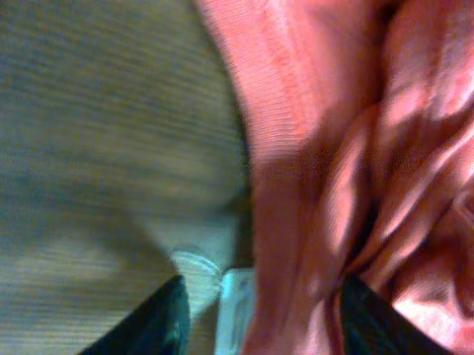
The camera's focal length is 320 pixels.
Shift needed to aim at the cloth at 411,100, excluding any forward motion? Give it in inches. 2 right; 2 up
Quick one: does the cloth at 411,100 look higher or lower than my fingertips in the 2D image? higher
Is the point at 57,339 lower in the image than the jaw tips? yes
